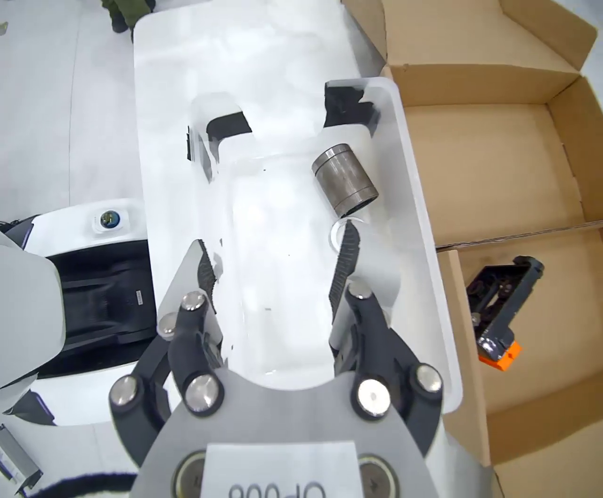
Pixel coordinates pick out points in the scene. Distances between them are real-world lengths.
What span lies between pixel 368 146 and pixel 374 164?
2.5 cm

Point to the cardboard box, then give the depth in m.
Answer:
[494,155], 0.299 m

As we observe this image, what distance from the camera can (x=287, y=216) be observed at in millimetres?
286

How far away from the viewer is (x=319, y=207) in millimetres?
287

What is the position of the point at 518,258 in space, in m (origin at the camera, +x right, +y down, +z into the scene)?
(0.268, 0.021, 0.251)

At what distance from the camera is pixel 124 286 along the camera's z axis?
0.627 meters

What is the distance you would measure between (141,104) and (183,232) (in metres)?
0.202

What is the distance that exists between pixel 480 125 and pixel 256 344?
429 millimetres

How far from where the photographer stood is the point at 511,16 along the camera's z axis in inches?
12.65

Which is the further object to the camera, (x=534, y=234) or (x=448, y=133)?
(x=448, y=133)

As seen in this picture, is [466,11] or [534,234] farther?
[466,11]

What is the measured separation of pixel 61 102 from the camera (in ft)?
3.457

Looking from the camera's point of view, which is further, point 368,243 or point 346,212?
point 346,212

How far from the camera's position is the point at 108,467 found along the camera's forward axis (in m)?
0.757

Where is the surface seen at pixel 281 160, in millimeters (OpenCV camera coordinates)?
(-17, -106, 298)

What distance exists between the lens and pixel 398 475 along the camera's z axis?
44 millimetres

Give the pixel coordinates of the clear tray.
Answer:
[426, 245]

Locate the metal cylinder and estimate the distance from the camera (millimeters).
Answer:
(345, 178), 241 millimeters

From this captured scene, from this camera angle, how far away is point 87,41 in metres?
1.103

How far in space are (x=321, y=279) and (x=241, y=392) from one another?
221 millimetres
